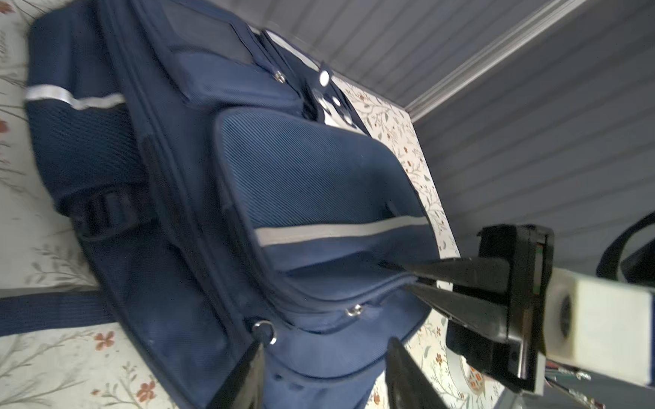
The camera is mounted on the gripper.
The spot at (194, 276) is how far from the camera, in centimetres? 16.2 centimetres
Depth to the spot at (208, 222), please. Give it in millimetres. 144 millimetres
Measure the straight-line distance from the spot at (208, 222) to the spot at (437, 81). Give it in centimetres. 77.0 centimetres
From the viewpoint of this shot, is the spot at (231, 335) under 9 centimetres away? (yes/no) No
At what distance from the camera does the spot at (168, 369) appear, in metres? 0.157 metres
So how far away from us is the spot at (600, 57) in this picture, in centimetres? 52.5 centimetres
